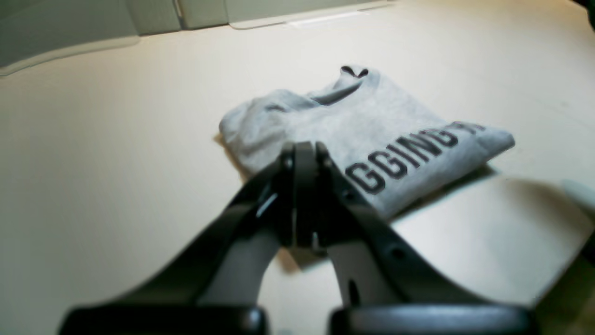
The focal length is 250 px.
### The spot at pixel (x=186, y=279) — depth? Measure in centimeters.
Roughly 5 cm from the viewpoint.

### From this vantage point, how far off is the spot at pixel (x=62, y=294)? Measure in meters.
About 0.15 m from the camera.

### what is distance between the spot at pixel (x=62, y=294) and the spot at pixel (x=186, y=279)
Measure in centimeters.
~17 cm

